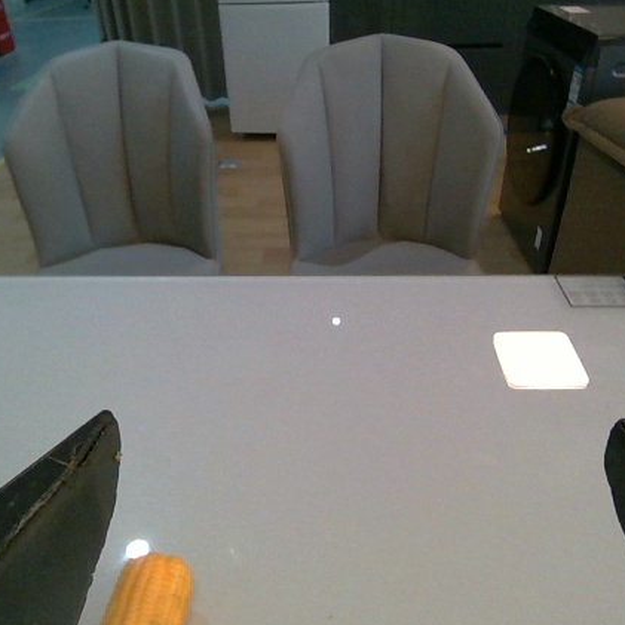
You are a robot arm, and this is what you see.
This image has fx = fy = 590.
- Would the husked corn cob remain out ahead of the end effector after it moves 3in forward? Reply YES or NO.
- YES
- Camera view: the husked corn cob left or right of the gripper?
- left
